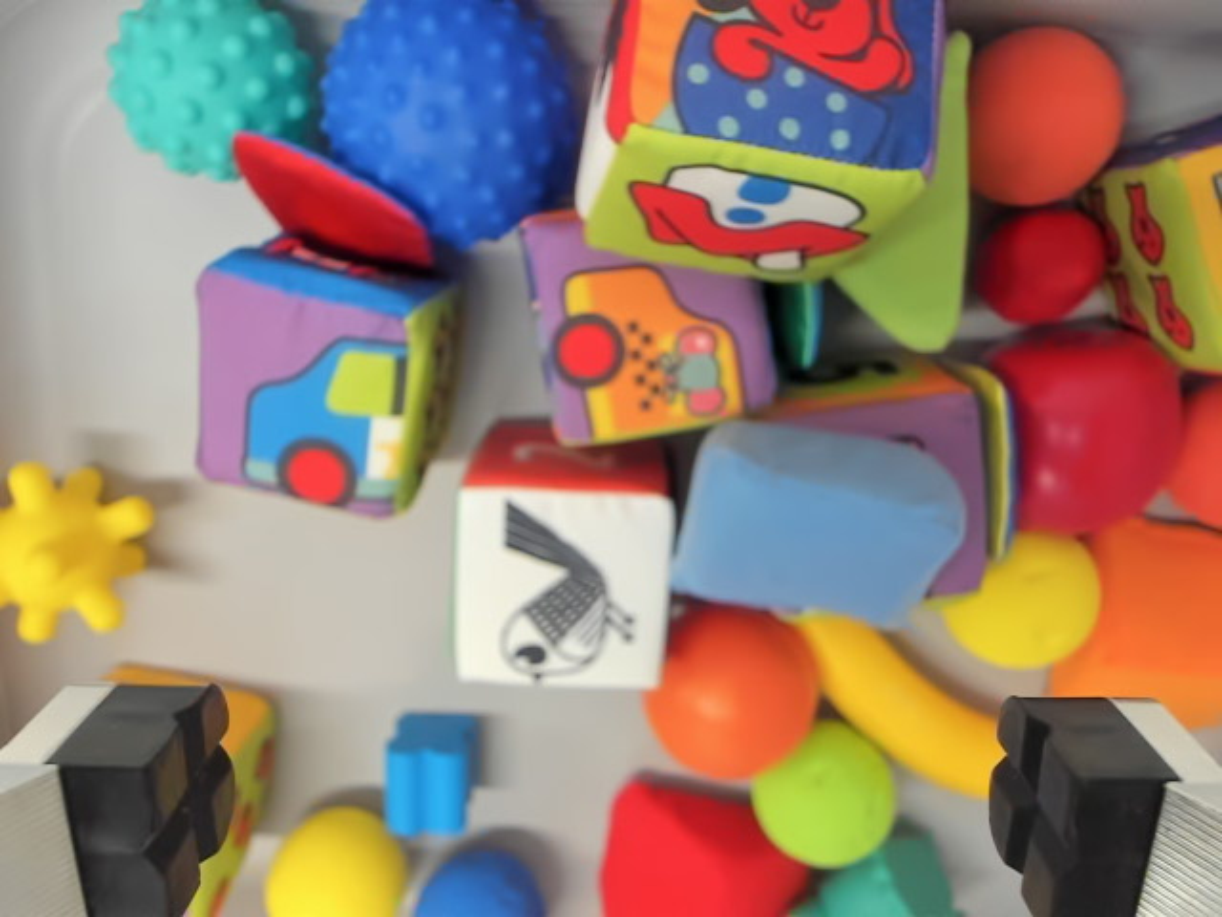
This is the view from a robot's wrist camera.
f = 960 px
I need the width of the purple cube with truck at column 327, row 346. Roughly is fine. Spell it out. Nine centimetres
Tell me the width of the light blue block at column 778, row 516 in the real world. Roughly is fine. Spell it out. Eight centimetres
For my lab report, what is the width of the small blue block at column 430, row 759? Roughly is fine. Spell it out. Four centimetres
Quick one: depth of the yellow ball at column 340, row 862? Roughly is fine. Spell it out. Forty-three centimetres
